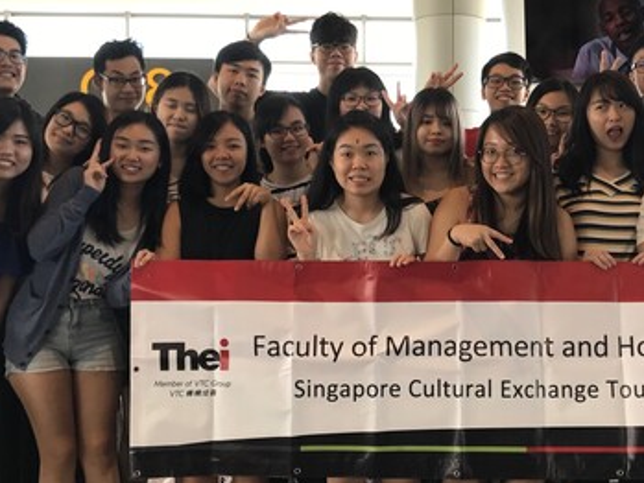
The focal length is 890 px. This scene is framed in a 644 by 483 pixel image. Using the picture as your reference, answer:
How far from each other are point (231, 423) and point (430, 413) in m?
0.68

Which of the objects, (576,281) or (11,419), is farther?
(11,419)

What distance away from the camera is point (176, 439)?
3055mm

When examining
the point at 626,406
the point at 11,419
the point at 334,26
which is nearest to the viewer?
the point at 626,406

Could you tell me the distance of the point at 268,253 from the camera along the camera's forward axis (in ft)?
10.4

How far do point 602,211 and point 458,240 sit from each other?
56 centimetres

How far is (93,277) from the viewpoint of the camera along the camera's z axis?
3.17 metres

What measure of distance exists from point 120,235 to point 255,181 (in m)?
0.53

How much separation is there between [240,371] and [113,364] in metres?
0.47

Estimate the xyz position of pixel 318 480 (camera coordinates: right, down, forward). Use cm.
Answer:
(-1, 89, 333)

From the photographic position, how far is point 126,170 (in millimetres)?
3156

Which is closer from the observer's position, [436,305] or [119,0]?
[436,305]

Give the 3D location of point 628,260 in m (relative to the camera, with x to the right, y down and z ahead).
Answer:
(1.03, 0.07, 2.92)

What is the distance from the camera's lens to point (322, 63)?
4.42 m

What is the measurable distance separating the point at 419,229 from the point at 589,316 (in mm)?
662

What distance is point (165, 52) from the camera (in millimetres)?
19702

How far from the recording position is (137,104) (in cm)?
403

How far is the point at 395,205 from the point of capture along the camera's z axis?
3171 millimetres

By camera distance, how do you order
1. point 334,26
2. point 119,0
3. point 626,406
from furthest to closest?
point 119,0 > point 334,26 > point 626,406

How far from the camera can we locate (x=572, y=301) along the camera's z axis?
294 cm

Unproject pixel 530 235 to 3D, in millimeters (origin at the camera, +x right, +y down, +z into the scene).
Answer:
(705, -22, 2949)

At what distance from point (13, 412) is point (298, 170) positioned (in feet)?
4.79

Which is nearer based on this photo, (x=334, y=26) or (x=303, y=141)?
(x=303, y=141)
